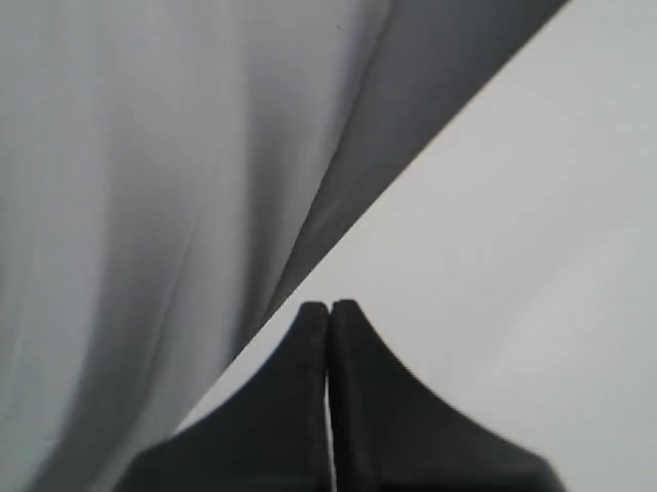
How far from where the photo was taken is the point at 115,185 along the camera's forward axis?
0.713 metres

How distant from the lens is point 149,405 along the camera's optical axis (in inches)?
36.86

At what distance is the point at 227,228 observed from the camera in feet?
2.680

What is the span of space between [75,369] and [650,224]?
814 mm

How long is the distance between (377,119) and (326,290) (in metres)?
0.379

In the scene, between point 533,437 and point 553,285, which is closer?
point 533,437

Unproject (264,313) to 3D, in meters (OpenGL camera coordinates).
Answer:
(-0.116, -0.167, -0.937)

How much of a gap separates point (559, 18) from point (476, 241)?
259 millimetres

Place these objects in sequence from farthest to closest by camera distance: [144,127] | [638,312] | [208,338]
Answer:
[208,338]
[144,127]
[638,312]

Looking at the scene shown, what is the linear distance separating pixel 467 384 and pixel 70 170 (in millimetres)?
564

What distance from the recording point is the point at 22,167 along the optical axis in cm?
65.3

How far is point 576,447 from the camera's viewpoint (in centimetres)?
35.0

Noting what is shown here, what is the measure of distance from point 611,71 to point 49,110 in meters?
0.627

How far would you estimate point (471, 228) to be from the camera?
48.9cm

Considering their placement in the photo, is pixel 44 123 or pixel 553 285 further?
pixel 44 123

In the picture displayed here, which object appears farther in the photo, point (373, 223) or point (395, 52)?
point (395, 52)

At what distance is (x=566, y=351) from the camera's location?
382 mm

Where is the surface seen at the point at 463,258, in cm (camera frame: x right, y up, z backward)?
(13.0, -3.4, -48.0)

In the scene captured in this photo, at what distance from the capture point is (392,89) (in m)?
0.843

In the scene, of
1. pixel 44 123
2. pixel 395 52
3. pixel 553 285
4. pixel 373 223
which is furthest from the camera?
pixel 395 52

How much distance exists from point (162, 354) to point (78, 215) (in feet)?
1.026

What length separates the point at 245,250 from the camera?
85.2 cm

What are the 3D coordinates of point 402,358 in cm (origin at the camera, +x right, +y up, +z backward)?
(7.2, -12.8, -47.9)
